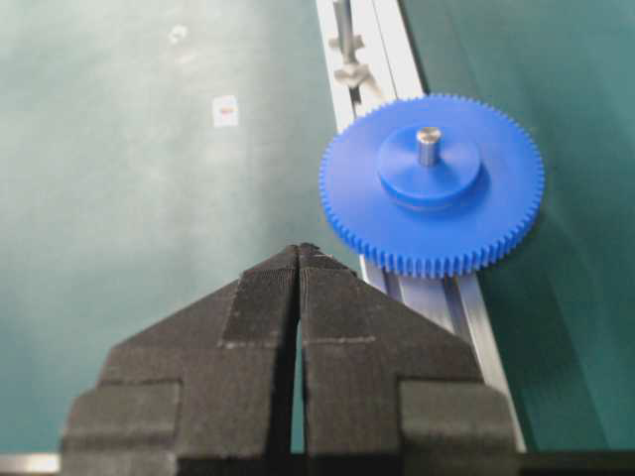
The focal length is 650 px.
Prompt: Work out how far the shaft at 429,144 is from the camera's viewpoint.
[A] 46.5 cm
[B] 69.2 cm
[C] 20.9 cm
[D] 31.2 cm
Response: D

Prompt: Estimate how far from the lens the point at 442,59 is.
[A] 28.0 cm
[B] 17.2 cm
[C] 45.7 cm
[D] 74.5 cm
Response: C

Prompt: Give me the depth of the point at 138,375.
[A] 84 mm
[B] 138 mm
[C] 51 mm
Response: A

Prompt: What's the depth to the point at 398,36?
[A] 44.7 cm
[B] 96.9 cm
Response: A

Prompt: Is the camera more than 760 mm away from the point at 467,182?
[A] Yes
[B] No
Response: B

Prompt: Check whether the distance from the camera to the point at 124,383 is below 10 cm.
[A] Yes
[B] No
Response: A

